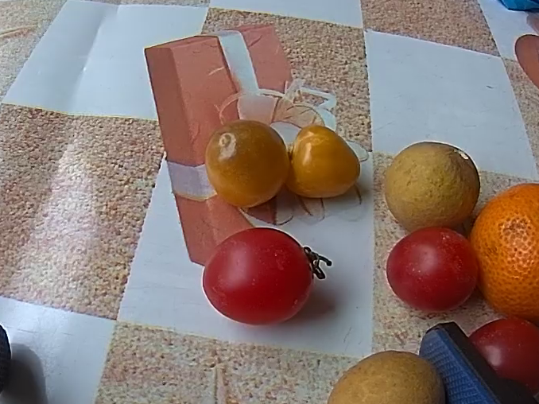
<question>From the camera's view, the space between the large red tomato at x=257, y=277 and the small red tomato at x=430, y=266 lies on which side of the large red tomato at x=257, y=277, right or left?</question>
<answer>right</answer>
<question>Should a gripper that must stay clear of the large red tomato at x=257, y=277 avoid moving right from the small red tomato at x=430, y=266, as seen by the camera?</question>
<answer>no</answer>
